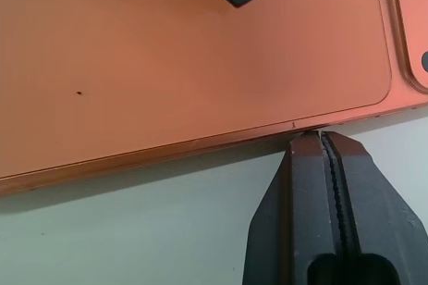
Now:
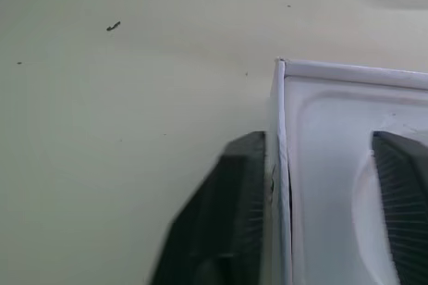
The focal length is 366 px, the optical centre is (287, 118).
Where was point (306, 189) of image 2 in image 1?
out of view
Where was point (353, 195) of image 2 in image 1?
out of view
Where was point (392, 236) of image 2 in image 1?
on the gripper
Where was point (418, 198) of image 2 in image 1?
on the gripper
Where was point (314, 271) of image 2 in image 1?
out of view
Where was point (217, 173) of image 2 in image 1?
on the gripper
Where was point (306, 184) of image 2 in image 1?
out of view
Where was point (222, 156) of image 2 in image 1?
on the gripper
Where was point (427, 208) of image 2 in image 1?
on the gripper
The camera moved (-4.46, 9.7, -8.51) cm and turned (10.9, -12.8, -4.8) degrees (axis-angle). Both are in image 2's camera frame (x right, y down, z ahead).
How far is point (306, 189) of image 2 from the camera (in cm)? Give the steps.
Same point in image 1: out of view, so can't triangulate
Estimated depth ≈ 9.9 cm
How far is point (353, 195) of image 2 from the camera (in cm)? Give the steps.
Same point in image 1: out of view, so can't triangulate
Estimated depth ≈ 10.3 cm
